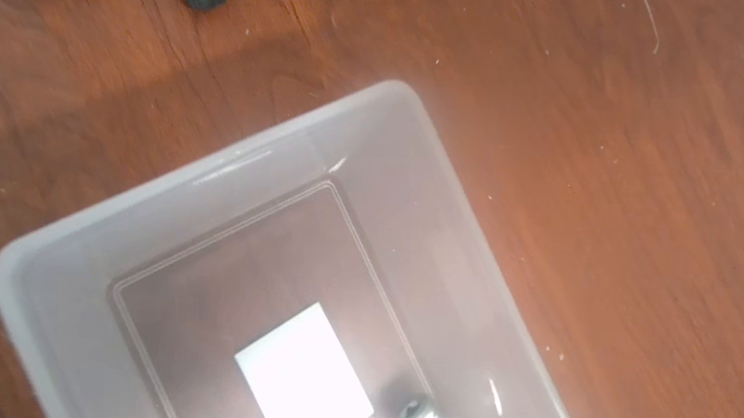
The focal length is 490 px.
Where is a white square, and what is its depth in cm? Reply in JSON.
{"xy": [301, 383], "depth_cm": 18.7}
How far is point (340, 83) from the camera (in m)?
0.218
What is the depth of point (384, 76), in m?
0.225
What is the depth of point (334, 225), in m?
0.203
